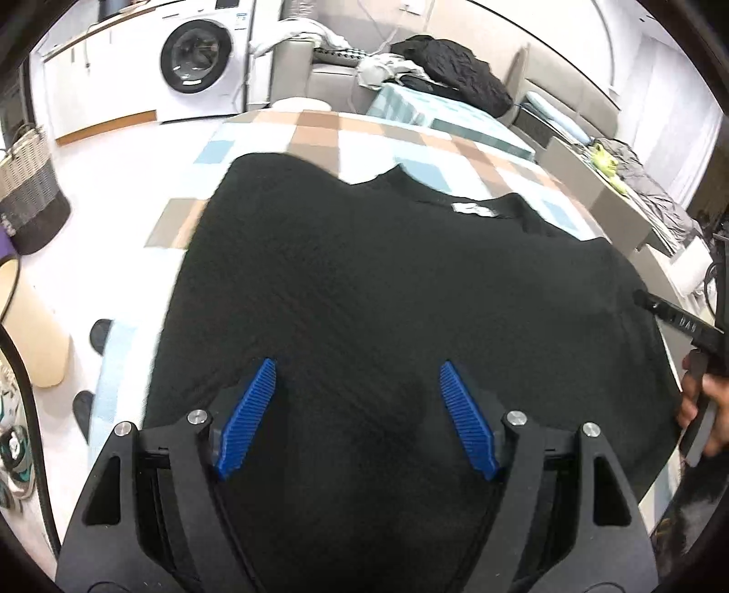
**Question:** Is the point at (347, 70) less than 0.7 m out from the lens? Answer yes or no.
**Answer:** no

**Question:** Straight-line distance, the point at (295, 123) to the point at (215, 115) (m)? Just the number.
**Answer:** 1.771

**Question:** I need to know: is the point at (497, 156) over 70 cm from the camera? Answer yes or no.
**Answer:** no

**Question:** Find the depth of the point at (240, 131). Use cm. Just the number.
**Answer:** 31.8

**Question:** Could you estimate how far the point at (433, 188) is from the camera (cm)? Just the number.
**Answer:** 30.4

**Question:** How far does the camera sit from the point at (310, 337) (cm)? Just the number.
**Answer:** 12.8

